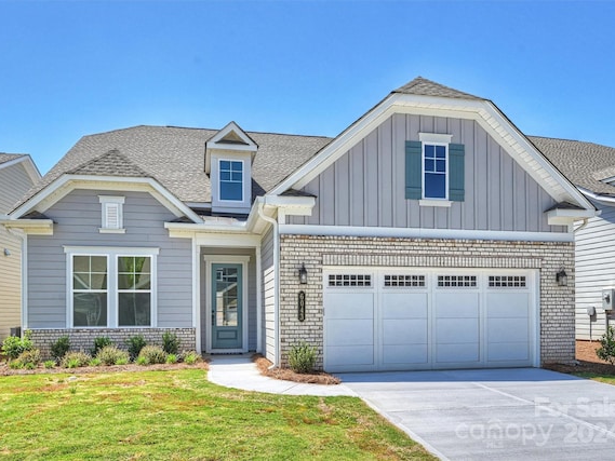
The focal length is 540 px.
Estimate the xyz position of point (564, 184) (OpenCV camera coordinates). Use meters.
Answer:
(5.41, -0.98, 11.52)

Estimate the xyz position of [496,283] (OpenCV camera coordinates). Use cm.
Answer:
(404, 113, 1169)

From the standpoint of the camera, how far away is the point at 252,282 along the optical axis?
14.5m

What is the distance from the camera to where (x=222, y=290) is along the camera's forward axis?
1442 centimetres

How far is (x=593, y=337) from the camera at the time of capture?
1718 centimetres

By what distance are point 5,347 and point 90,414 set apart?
21.1ft

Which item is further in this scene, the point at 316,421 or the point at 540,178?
the point at 540,178

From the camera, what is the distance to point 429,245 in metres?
11.2

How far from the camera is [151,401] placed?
779 cm

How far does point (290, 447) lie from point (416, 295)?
615cm

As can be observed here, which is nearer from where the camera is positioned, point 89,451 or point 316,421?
point 89,451

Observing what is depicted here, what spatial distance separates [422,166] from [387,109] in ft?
4.52

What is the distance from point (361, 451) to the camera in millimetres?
5633

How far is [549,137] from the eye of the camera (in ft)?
77.9

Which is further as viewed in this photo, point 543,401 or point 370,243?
point 370,243

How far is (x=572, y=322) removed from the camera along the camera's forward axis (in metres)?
11.8

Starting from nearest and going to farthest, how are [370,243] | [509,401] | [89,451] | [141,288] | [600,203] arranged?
1. [89,451]
2. [509,401]
3. [370,243]
4. [141,288]
5. [600,203]

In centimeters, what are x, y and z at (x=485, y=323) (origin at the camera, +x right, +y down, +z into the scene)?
(376, 196, 1154)

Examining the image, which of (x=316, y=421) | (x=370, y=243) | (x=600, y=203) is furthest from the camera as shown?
(x=600, y=203)

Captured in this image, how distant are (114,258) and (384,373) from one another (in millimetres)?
6814

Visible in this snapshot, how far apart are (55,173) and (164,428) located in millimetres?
11606

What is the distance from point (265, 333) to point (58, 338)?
4728 mm

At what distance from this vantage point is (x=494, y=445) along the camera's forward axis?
601cm
